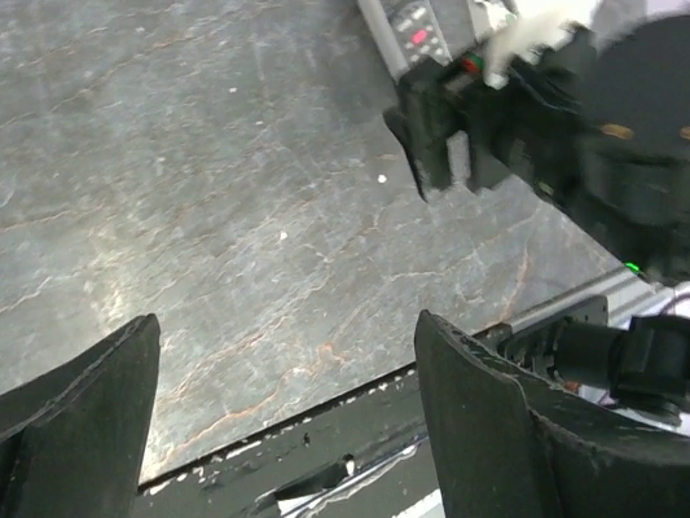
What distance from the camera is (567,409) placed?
0.089 metres

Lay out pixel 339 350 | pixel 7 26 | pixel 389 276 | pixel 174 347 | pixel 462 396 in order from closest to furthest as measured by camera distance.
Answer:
pixel 462 396 → pixel 7 26 → pixel 174 347 → pixel 339 350 → pixel 389 276

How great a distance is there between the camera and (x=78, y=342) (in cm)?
28.3

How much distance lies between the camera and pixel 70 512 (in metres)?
0.085

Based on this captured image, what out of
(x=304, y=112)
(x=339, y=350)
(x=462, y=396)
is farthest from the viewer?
(x=339, y=350)

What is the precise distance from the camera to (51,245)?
0.270m

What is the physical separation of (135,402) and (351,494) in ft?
1.099

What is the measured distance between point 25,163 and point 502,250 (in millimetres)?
407

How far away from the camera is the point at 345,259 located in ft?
1.321

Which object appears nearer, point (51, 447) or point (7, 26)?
point (51, 447)

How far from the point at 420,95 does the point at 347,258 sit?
153 millimetres

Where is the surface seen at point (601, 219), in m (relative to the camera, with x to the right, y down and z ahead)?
(0.115, -0.018, 0.261)

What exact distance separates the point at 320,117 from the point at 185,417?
21.3 cm

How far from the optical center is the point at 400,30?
15.82 inches

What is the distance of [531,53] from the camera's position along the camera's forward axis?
0.910 feet

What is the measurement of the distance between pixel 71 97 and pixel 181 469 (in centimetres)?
22.1

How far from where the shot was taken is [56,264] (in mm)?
273

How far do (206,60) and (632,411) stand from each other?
0.452m

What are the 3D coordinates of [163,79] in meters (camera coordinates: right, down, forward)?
(-0.102, -0.100, 0.303)

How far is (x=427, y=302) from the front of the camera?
46.6cm

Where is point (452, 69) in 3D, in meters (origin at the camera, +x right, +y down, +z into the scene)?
(0.052, -0.093, 0.277)

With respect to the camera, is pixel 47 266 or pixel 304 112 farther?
pixel 304 112

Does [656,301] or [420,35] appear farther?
[656,301]
